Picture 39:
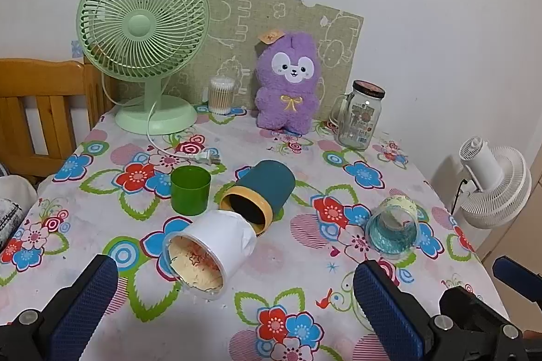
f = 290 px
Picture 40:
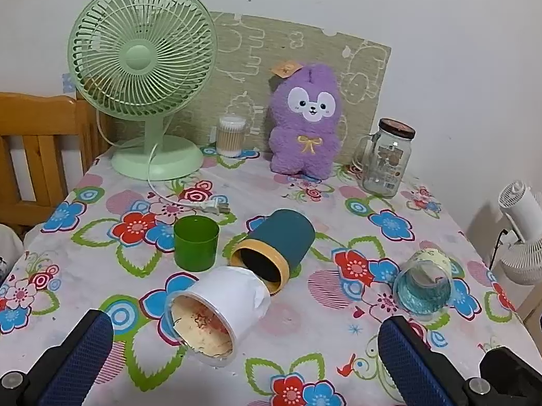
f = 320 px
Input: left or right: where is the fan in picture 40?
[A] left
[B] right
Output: [A]
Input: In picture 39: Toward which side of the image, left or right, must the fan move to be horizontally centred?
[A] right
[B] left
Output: [A]
